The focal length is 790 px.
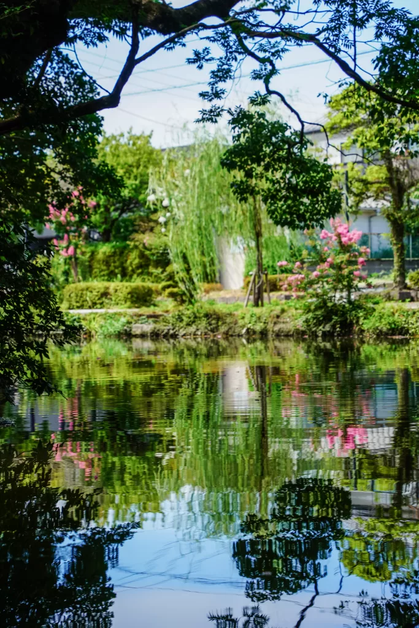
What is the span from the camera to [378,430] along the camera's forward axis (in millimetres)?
7359

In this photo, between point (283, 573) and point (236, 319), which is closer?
point (283, 573)

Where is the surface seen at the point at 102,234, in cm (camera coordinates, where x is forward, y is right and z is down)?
(4172, -561, -417)

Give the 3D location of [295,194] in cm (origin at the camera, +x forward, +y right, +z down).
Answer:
(1445, 156, -217)

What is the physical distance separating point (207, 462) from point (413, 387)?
4974mm

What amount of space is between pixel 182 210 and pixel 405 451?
20.8 meters

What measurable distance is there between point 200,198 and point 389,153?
6.31 metres

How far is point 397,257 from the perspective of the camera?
88.6 feet

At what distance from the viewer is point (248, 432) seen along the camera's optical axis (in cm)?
755

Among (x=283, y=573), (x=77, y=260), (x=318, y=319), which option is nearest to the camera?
(x=283, y=573)

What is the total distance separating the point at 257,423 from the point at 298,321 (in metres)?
15.1

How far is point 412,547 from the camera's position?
396 cm

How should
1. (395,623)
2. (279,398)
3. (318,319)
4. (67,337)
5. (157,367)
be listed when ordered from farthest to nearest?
(318,319)
(157,367)
(279,398)
(67,337)
(395,623)

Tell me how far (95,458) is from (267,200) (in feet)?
29.4

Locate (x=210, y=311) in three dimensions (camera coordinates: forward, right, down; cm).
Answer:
(2564, 2, -9)

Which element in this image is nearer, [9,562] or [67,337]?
[9,562]

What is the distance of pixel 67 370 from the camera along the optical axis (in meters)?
15.2

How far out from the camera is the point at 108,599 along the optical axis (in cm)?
346

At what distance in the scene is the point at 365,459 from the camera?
6098mm

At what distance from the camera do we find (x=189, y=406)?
948 cm

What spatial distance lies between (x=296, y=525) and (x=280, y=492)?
2.54 ft

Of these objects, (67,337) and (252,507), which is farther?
(67,337)

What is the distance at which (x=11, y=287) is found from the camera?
6.14 metres
